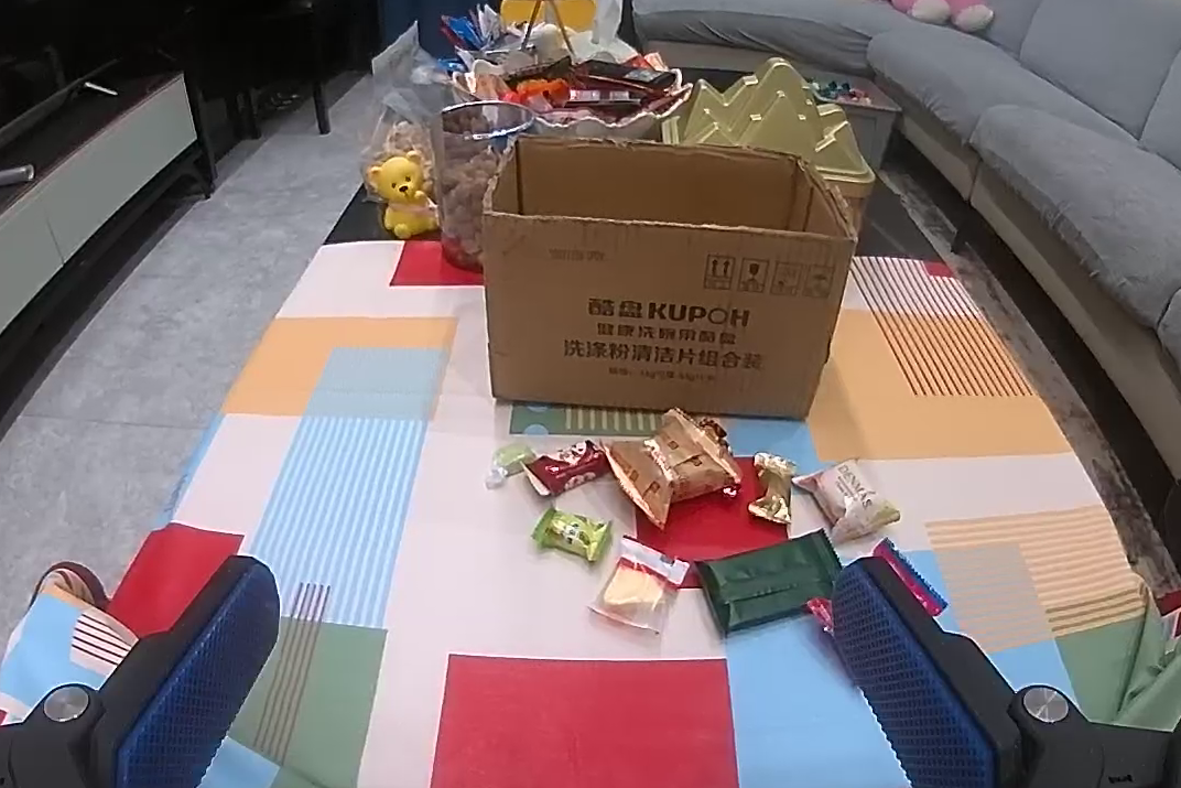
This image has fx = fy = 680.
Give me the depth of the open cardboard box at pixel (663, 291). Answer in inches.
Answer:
It's 16.3 inches away.
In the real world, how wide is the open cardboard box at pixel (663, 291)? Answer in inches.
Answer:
That'd be about 9.0 inches.
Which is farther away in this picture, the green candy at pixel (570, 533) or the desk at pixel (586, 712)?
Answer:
The green candy, by depth.
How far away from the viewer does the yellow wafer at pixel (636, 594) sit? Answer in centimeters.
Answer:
About 36.1 centimeters from the camera.
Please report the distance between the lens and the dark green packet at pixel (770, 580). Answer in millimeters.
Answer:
About 365 millimeters from the camera.
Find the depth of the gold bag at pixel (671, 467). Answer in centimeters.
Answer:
39.3 centimeters or so.
